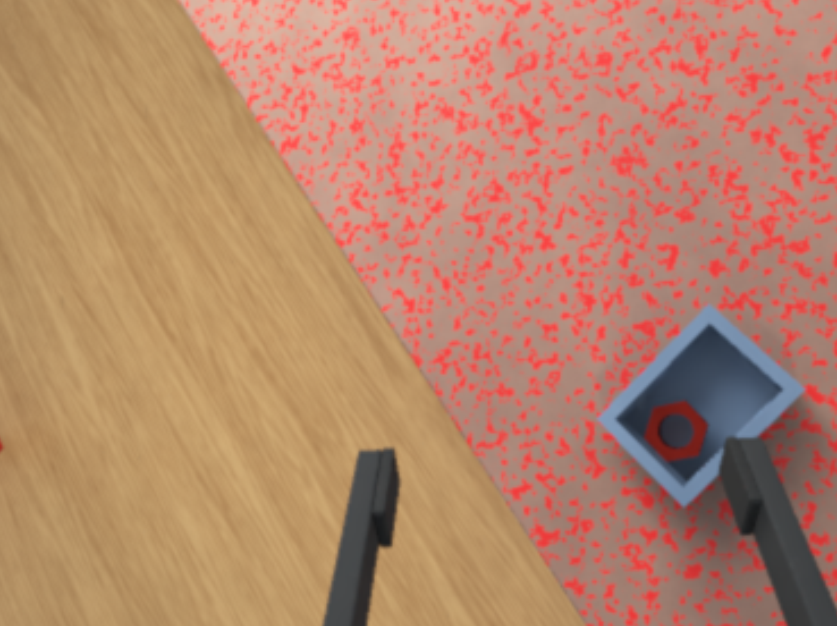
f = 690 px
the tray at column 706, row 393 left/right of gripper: Right.
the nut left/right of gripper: Right.
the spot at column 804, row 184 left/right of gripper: Right.
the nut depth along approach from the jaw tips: 18.7 centimetres.
